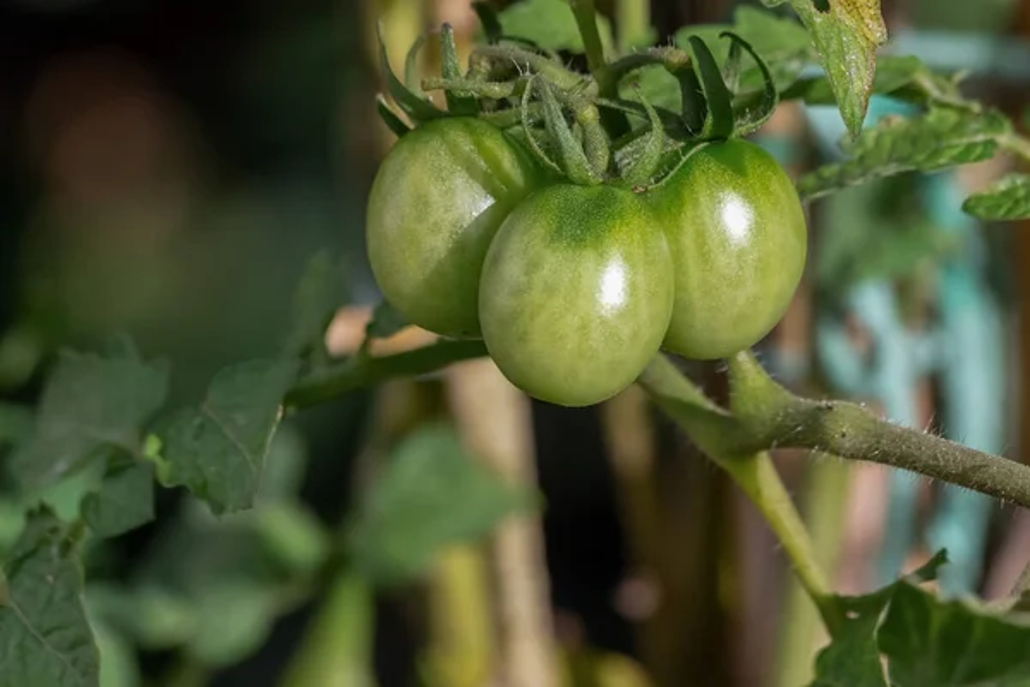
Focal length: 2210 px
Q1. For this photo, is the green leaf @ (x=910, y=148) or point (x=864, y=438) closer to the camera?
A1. point (x=864, y=438)

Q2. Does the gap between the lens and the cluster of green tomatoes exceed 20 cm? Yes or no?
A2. Yes.

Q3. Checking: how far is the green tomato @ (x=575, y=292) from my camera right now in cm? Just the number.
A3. 41.3

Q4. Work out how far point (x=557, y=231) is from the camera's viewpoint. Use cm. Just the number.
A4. 41.1

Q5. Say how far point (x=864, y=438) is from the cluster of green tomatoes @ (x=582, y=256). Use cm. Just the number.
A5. 7.4

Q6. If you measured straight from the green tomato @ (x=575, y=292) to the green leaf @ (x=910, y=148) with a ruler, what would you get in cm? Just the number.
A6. 13.1

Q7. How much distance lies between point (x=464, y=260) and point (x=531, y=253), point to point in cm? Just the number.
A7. 2.8

